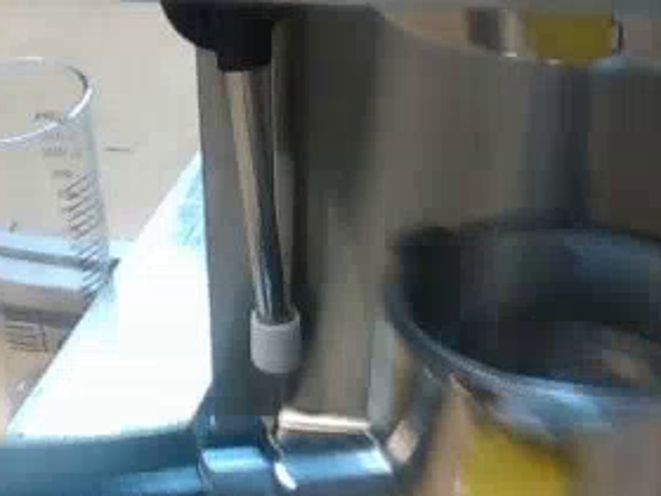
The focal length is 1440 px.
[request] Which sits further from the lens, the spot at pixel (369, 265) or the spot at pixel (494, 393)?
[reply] That would be the spot at pixel (369, 265).
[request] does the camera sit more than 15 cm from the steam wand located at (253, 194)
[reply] yep
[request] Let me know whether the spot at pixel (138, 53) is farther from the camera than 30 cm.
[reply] yep
